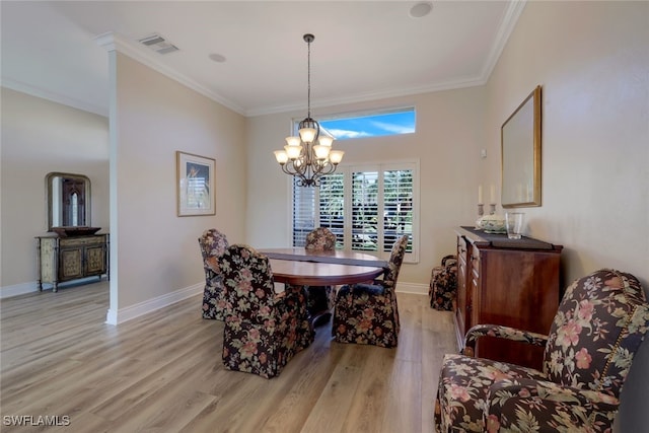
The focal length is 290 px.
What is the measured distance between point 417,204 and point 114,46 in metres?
4.26

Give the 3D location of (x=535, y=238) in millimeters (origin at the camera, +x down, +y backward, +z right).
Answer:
(169, -2174, 1600)

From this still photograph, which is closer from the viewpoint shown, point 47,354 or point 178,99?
point 47,354

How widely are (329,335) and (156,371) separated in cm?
156

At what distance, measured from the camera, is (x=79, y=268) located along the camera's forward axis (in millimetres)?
4707

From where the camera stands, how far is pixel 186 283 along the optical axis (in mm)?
4188

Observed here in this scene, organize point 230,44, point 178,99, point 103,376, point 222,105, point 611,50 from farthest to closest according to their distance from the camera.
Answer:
point 222,105 > point 178,99 > point 230,44 > point 103,376 > point 611,50

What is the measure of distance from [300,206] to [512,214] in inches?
141

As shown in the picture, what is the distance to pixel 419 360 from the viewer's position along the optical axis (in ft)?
8.17

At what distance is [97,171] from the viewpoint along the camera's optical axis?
5281 millimetres

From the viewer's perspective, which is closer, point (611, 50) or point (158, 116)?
point (611, 50)

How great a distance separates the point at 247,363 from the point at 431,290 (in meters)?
2.63

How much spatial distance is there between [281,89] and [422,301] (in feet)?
12.5

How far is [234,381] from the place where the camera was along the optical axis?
2164mm

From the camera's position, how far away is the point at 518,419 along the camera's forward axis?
1.01m

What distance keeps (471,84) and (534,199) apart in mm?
2645

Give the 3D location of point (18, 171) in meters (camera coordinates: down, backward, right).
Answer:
(-0.67, -4.29, -4.57)

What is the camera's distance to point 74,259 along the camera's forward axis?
15.2ft

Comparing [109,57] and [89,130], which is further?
[89,130]

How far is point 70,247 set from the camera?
4.59m

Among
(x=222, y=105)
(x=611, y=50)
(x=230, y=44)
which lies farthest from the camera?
(x=222, y=105)

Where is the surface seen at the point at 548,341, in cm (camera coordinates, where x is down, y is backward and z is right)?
(62, -142, 111)

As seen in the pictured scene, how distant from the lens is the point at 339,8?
8.70ft
